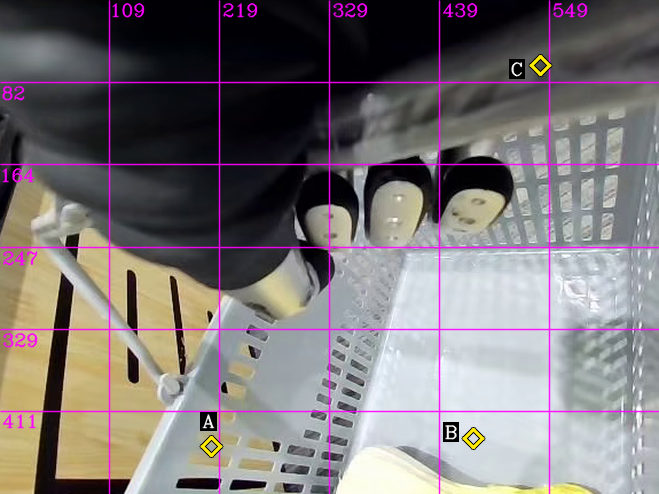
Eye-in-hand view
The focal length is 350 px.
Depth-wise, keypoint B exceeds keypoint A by 7 centimetres.
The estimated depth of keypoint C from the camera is 5 centimetres.
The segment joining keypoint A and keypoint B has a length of 20 centimetres.
